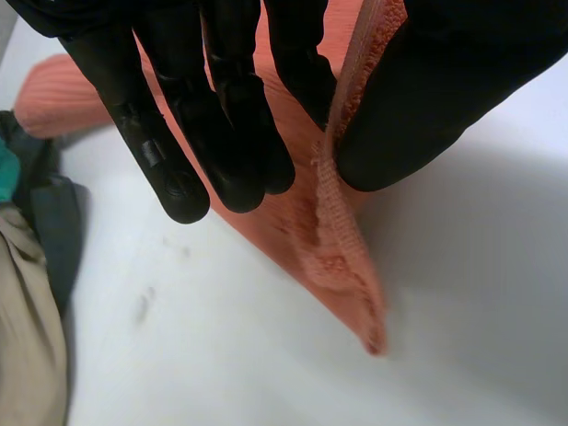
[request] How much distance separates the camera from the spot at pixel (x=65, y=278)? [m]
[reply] That's 0.284 metres.
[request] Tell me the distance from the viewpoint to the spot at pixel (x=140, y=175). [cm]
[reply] Estimated at 27.6 centimetres.
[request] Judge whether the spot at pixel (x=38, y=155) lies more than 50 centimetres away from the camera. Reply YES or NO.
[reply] NO
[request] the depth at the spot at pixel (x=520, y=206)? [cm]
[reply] 14.1 centimetres.
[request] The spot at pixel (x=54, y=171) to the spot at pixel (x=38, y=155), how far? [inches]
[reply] roughly 1.1 inches
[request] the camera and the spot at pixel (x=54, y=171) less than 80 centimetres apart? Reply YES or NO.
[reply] YES
